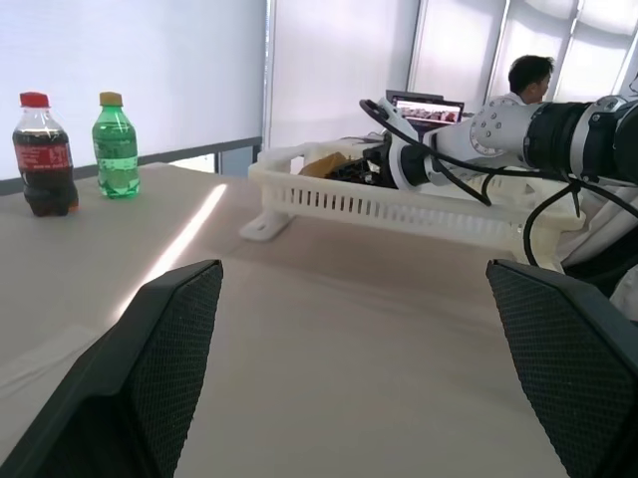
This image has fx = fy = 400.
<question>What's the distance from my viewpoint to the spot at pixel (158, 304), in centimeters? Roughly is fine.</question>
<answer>Around 7 cm</answer>
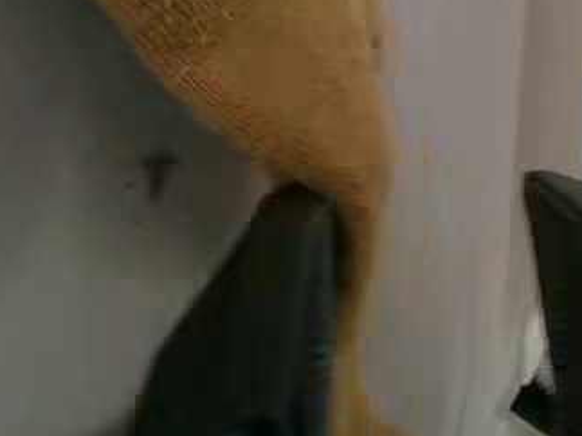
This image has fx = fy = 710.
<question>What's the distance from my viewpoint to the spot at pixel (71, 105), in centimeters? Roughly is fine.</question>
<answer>Around 10 cm</answer>
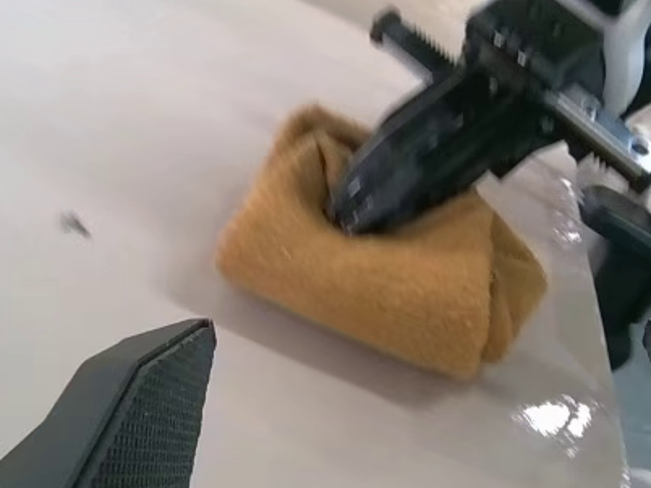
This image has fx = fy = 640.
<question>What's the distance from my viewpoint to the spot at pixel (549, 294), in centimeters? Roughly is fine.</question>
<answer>Around 24 cm</answer>
